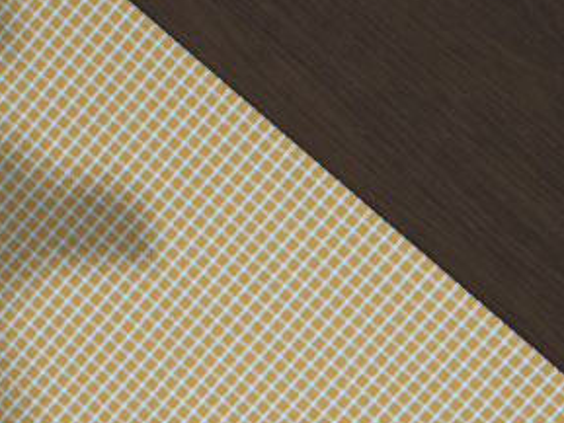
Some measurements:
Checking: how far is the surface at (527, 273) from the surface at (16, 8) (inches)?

35.4 inches

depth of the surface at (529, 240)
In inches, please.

45.0 inches

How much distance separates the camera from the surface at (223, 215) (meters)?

0.448 meters

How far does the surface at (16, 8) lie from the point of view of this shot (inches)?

17.7 inches

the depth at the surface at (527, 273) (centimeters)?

113.7 centimeters

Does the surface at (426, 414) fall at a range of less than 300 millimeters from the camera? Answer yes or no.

No

